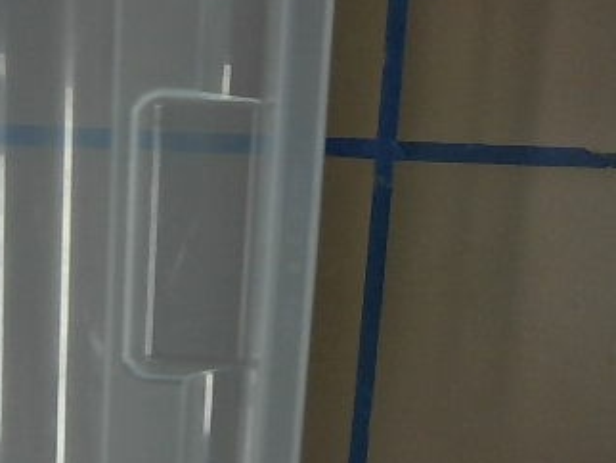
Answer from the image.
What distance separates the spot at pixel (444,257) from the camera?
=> Roughly 0.467 m.
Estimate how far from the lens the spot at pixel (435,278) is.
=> The spot at pixel (435,278) sits about 0.469 m away.
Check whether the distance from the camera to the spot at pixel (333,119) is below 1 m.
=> Yes
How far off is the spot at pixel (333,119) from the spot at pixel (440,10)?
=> 0.075 m or so.
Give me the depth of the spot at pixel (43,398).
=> The depth is 0.460 m.
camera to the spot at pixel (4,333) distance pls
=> The depth is 0.449 m.
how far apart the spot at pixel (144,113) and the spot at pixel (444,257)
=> approx 0.171 m
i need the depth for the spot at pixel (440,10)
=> Roughly 0.436 m from the viewpoint.
